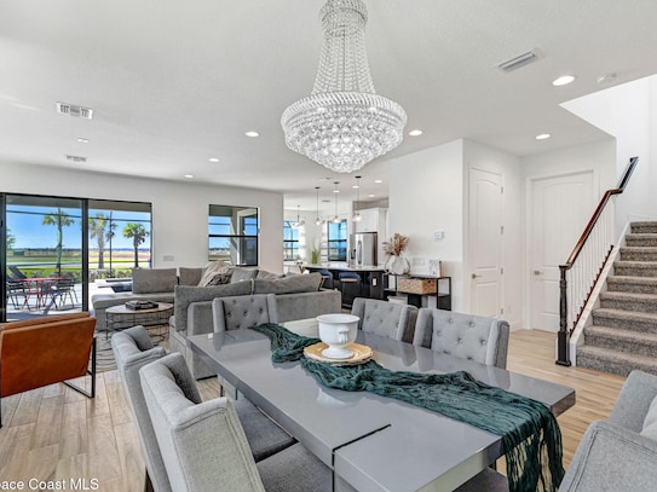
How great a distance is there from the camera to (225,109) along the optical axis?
3.66 meters

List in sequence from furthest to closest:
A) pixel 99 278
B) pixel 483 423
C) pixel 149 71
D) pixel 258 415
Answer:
pixel 99 278 > pixel 149 71 > pixel 258 415 > pixel 483 423

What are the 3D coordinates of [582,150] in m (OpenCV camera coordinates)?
(3.60, -1.35, 5.10)

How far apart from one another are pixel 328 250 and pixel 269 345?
9877 mm

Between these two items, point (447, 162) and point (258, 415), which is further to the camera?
point (447, 162)

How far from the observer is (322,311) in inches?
172

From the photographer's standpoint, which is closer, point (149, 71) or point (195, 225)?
point (149, 71)

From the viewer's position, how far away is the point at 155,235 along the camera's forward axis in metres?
7.29

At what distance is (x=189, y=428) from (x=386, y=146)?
192cm

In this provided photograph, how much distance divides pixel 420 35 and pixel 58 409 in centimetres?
397

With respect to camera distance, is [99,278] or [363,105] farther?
[99,278]

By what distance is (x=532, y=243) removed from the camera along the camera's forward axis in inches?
222

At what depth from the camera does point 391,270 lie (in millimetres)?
5348

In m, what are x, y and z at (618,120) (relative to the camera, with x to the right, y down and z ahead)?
(3.91, -1.69, 4.86)

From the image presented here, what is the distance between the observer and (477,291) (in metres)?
4.90

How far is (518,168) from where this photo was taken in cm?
566

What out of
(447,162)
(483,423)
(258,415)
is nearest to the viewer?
(483,423)

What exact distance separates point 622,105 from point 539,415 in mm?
5591

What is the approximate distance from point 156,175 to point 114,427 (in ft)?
17.9

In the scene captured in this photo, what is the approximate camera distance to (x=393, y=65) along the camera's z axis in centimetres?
282

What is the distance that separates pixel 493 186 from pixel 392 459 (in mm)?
4984

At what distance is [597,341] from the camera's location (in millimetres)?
3947

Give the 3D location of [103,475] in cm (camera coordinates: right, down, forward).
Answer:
(-130, 133, 201)
